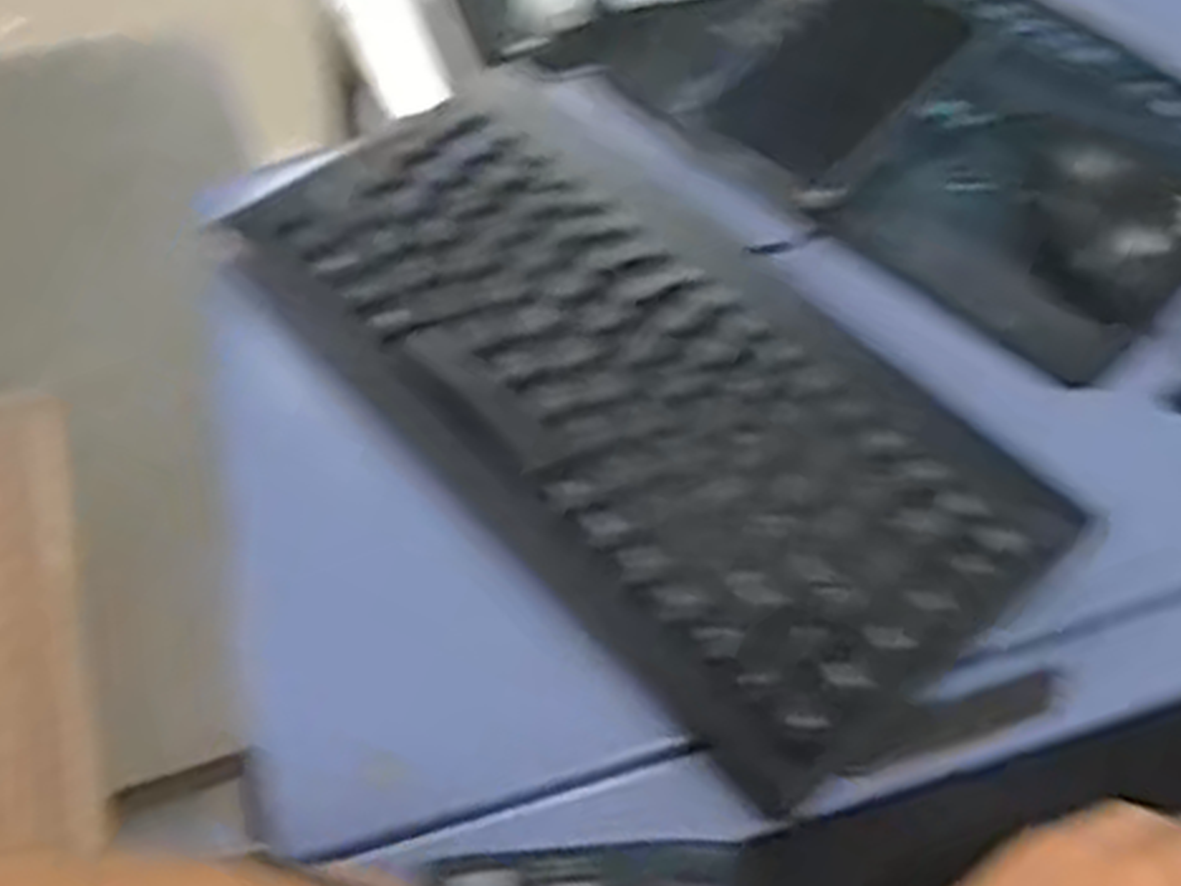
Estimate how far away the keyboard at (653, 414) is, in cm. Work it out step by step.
Endpoints: (383, 133), (934, 679)
True span ≈ 26.9 cm
Apparent span = √((934 - 383)² + (679 - 133)²) = 776 px
Focal length ≈ 1450 px
Distance from the camera = focal length × true span / apparent span = 1450 × 26.9 / 776 = 50.3 cm
